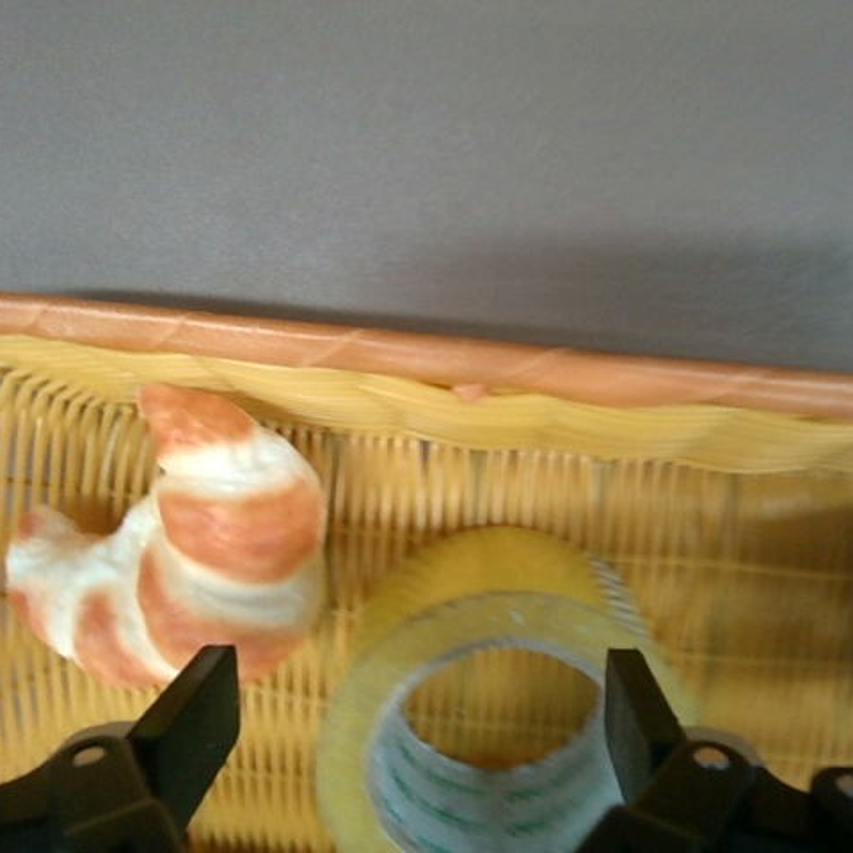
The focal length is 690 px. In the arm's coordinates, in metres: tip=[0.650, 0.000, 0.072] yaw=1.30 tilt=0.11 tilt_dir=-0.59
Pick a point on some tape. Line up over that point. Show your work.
Tape: pixel (477, 596)
Spot straight below the gripper: (429, 643)
Gap right in the image ≈ 0.014 m
Gap up in the image ≈ 0.014 m
Image right, in the arm's axes = (cos(yaw), sin(yaw)) = (cos(1.30), sin(1.30)) = (0.267, 0.964)
Image up, in the arm's axes = (-sin(yaw), cos(yaw)) = (-0.964, 0.267)
Move = gap right × image right + gap up × image up = 0.014 × (0.267, 0.964) + 0.014 × (-0.964, 0.267) = (-0.010, 0.017) m
Goal = tip + move = (0.650, 0.000) + (-0.010, 0.017) = (0.640, 0.017) m
Length of the move = √((-0.010)² + 0.017²) = 0.01972 m
Lined up to begin with (within 0.02 m)? 0.01972 < 0.02, so yes
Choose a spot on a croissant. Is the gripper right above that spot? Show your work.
Croissant: pixel (183, 553)
Spot straight below the gripper: (429, 643)
Gap right in the image ≈ -0.066 m
Gap up in the image ≈ 0.026 m
Image right, in the arm's axes = (cos(yaw), sin(yaw)) = (cos(1.30), sin(1.30)) = (0.267, 0.964)
Image up, in the arm's axes = (-sin(yaw), cos(yaw)) = (-0.964, 0.267)
Move = gap right × image right + gap up × image up = -0.066 × (0.267, 0.964) + 0.026 × (-0.964, 0.267) = (-0.043, -0.057) m
Goal = tip + move = (0.650, 0.000) + (-0.043, -0.057) = (0.607, -0.057) m
Length of the move = √((-0.043)² + (-0.057)²) = 0.071 m
Lined up (within 0.02 m)? 0.071 ≥ 0.02, so no
